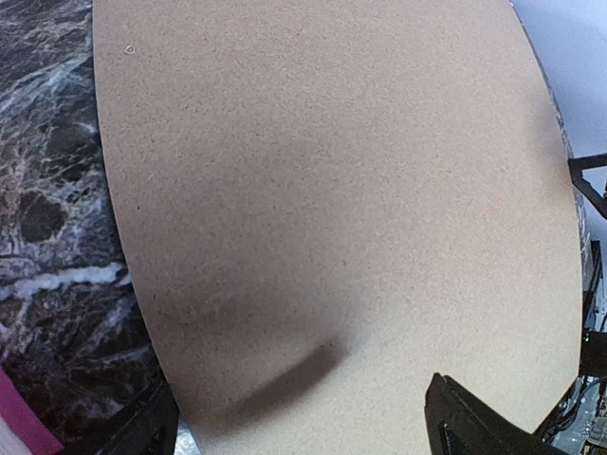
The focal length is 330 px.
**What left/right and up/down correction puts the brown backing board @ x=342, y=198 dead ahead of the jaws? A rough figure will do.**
Roughly 16mm right and 46mm up.

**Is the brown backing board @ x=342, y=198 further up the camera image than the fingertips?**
Yes.

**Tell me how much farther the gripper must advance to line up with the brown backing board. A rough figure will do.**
58mm.

